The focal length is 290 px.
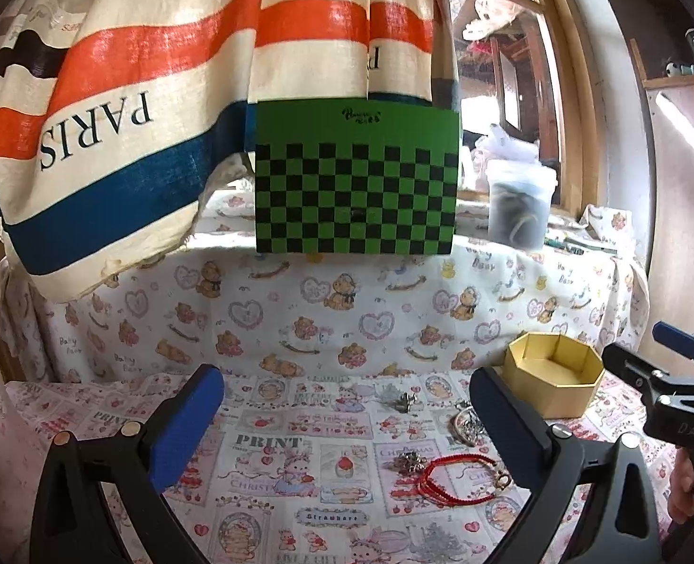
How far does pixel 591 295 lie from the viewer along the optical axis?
0.972ft

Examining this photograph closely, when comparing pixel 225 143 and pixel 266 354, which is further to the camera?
pixel 266 354

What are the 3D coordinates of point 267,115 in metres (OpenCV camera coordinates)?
(-0.064, -0.134, 0.201)

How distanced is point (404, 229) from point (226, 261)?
6.63 inches

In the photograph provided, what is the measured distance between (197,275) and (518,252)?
341 millimetres

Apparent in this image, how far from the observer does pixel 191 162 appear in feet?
0.788

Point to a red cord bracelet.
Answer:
(459, 479)

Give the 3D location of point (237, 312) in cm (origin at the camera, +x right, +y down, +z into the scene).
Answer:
(-10.9, 3.0, 27.6)

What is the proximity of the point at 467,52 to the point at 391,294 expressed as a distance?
4.928ft

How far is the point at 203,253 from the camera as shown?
10.16 inches

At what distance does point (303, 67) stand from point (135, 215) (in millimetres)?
249

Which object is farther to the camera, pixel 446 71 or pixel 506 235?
pixel 506 235

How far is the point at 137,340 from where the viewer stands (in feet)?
0.884

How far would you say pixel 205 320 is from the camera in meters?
0.276

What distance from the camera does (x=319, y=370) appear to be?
301mm

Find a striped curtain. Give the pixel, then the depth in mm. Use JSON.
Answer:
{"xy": [133, 108], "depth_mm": 176}

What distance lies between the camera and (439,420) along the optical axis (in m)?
0.236

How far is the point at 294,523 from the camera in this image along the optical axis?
0.434 ft

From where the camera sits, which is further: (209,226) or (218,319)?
(209,226)

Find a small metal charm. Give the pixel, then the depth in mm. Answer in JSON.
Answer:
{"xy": [407, 461], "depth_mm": 189}
